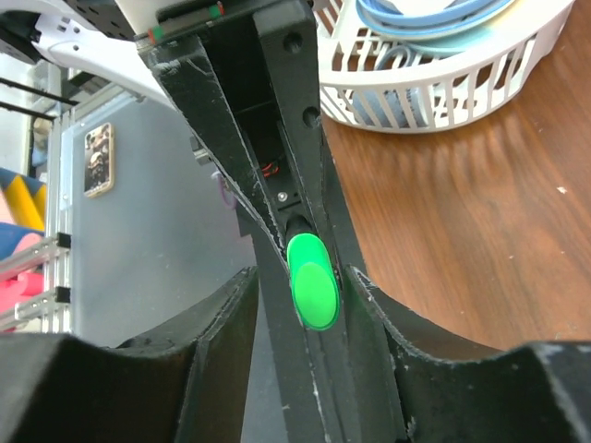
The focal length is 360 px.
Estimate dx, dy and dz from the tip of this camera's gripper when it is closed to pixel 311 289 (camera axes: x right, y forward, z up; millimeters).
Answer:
(4, -30, -3)

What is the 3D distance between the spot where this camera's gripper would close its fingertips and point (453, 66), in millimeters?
245

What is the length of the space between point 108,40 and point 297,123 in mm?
341

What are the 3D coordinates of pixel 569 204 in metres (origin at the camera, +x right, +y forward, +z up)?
(0.279, 0.376, 0.024)

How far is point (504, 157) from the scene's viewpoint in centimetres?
41.4

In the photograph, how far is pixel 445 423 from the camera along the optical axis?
0.050 metres

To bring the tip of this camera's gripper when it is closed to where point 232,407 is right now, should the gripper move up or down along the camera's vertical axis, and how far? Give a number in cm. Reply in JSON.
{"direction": "down", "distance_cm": 2.7}

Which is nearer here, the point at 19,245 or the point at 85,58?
the point at 85,58

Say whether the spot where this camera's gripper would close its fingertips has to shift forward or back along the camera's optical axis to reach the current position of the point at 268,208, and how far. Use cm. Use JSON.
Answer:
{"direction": "forward", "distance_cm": 2.4}

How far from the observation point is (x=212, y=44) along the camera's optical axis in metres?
0.143

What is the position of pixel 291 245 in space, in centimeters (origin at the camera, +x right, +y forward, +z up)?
(-0.4, 14.1, -0.7)

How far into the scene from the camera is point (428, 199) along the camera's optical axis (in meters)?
0.440

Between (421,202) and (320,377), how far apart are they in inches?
9.66

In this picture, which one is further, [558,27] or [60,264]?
[60,264]

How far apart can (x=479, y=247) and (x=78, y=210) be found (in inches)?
28.59

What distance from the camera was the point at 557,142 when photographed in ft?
1.295

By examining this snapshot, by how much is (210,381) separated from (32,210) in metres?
2.275

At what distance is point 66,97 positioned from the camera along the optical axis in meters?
2.395

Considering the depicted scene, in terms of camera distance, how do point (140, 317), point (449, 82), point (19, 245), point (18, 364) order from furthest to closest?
point (19, 245)
point (140, 317)
point (449, 82)
point (18, 364)

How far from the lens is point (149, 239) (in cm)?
61.7

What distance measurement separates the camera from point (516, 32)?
28.1cm

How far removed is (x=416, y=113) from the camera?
0.412m

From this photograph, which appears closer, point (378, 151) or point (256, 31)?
point (256, 31)

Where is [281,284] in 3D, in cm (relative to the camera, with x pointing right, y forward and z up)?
(-2.9, 48.8, -7.7)

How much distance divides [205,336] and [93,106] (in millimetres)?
888

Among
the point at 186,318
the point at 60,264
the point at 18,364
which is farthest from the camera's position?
the point at 60,264
